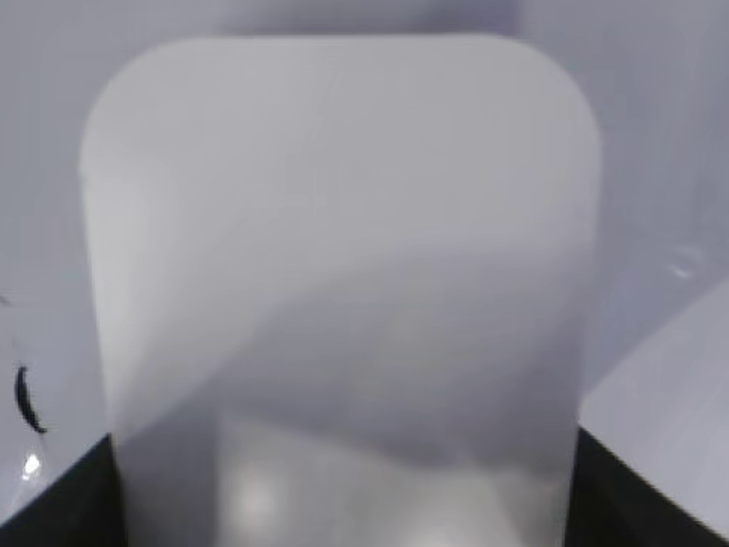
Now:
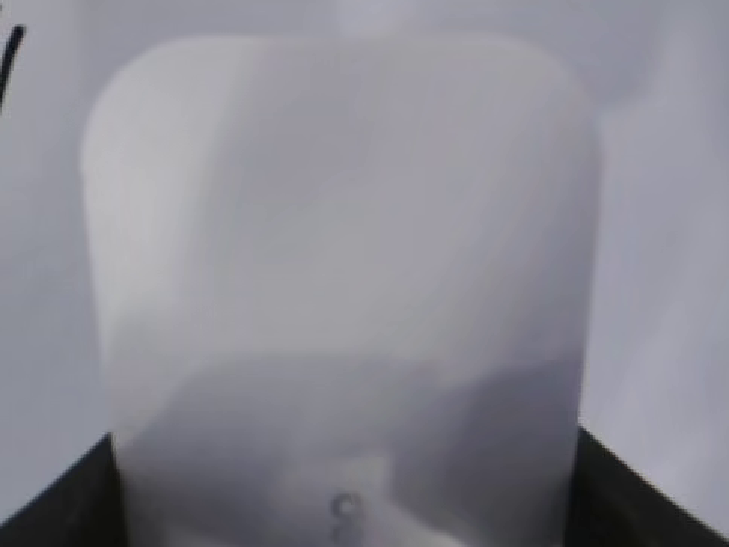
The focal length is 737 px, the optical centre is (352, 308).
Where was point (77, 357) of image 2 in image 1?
[68, 85]
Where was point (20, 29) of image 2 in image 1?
out of view
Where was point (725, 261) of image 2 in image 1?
out of view
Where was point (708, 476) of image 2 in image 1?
out of view
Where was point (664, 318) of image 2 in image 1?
out of view
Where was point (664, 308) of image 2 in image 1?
out of view
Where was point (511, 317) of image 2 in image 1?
out of view
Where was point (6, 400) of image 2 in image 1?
out of view
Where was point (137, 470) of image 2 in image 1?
on the gripper
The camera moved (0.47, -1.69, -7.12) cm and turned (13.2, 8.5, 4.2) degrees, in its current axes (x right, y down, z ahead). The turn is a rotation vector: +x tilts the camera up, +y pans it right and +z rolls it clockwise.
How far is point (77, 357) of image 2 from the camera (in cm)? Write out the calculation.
Match in image 1: (68, 85)
Lens distortion: small
With the camera's turn undone = (68, 85) rotated by (-13.2, -8.5, -4.2) degrees = (-62, 278)
Parallax in x = -62 − 77 = -139 px
Pixels from centre = -62 − 352 = -414 px
Depth = (focal length × move right − pixels from centre × move ahead) ÷ parallax = (737 × 0.47 − (-414) × (-7.12)) ÷ (-139) = (346.39 − 2947.68) ÷ (-139) = -2601.29 ÷ (-139) = 18.7 cm
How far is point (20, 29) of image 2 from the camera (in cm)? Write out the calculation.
Match in image 1: out of view, so can't triangulate
Depth by eye ≈ 17.0 cm
